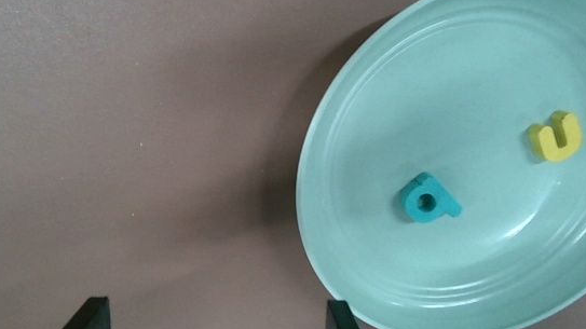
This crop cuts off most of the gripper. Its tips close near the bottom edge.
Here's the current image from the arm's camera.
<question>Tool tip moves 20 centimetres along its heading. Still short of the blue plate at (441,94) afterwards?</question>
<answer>no</answer>
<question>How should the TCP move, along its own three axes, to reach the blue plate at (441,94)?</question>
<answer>The gripper should go 11.2 centimetres right, 8.8 centimetres up and 6.2 centimetres forward.</answer>
